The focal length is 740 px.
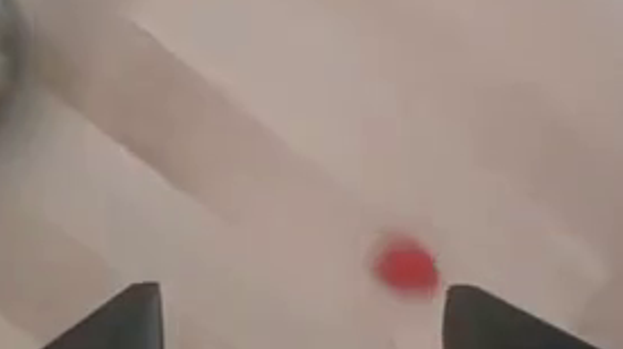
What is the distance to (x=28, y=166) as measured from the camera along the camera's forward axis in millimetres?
327

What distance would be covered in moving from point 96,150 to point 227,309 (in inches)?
3.77

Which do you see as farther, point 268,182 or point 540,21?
point 540,21

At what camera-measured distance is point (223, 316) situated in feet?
1.105

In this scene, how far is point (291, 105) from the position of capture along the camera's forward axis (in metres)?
0.352

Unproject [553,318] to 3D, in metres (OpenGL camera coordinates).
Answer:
(0.118, -0.071, -0.366)

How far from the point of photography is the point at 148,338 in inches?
3.47

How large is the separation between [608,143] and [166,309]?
234 mm

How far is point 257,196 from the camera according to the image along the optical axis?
0.345 m

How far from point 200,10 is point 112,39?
44 mm

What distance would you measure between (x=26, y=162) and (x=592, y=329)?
28.4 cm

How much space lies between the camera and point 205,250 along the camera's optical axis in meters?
0.338

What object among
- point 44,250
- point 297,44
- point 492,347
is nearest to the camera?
point 492,347

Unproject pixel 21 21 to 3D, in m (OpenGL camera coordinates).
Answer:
(-0.136, 0.071, -0.332)

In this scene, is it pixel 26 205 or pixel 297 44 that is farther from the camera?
pixel 297 44

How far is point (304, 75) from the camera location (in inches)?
13.96

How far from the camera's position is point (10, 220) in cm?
32.3

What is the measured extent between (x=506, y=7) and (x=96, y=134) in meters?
0.211

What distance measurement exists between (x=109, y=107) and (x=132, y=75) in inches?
0.72

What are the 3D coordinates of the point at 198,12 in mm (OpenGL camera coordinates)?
(-55, 77, -348)

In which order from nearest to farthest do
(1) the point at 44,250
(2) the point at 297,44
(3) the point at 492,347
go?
(3) the point at 492,347 < (1) the point at 44,250 < (2) the point at 297,44

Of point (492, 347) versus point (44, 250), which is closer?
point (492, 347)

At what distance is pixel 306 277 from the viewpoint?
346 millimetres
